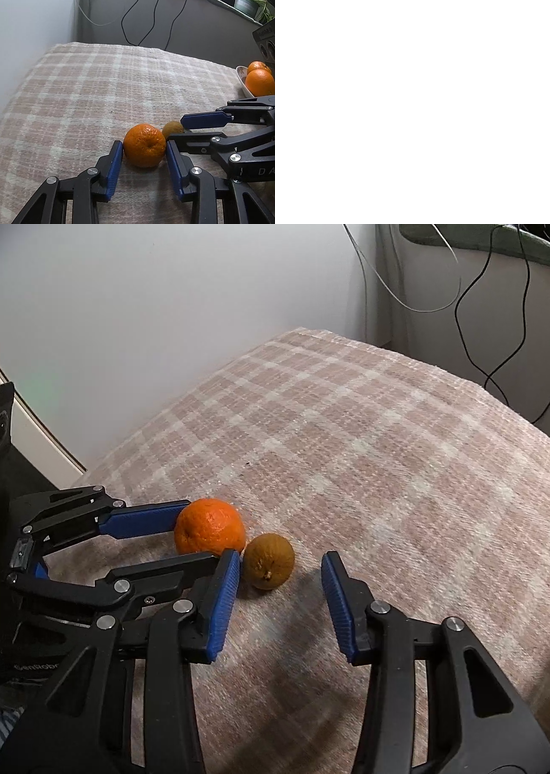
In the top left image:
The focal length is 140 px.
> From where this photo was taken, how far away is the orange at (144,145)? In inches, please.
4 in.
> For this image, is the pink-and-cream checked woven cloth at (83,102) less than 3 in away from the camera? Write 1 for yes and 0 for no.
0
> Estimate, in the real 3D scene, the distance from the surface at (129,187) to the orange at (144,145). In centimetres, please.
4 cm.
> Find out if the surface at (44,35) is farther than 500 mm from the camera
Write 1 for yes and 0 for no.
0
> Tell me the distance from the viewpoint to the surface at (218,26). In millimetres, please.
458 mm.
